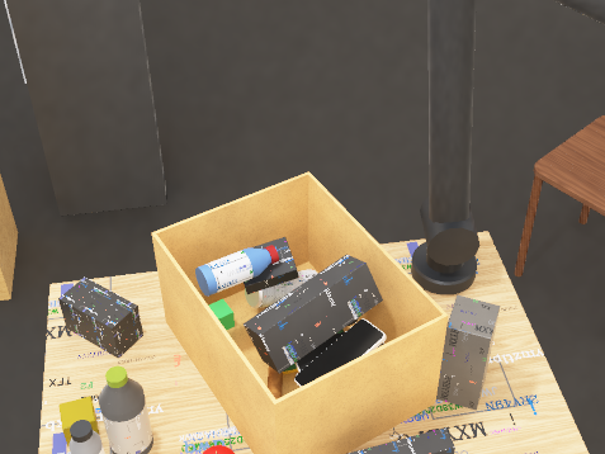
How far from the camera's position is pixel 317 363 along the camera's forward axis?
4.561 feet

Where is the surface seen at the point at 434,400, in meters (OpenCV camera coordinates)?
(0.218, 0.287, 1.482)

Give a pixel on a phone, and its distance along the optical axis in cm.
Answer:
(343, 351), 138.2 cm

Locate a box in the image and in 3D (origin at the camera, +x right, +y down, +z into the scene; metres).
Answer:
[313,312], at (0.018, 0.133, 1.398)

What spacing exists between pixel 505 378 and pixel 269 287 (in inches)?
17.04

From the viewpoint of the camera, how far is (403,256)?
174.7 cm

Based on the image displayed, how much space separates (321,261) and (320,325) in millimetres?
287

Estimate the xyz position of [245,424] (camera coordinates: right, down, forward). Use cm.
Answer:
(-8.7, 30.5, 140.6)

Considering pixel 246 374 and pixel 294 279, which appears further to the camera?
pixel 294 279

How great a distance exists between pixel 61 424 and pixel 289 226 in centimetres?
50.9

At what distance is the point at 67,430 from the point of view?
1.419 meters

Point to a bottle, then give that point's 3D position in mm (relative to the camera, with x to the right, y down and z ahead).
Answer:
[235, 269], at (-107, 68, 1453)

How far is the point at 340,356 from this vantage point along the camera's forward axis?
54.18 inches

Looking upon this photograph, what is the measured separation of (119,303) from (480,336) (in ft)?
2.018

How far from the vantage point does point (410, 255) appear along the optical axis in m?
1.749

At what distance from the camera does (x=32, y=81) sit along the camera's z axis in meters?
2.829

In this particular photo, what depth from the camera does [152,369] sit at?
1555 millimetres

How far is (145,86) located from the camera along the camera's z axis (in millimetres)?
2901
